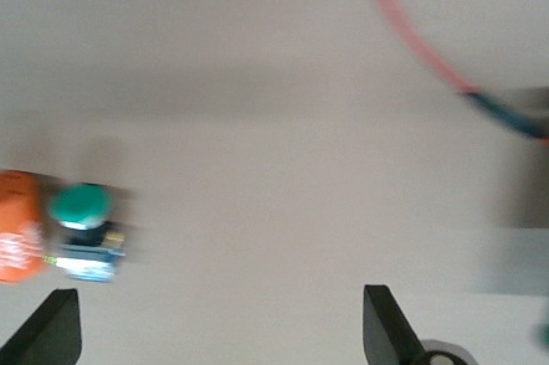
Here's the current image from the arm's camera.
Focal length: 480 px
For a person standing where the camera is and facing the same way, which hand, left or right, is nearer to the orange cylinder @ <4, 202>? Left.
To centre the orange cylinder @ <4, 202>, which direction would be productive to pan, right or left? Left.
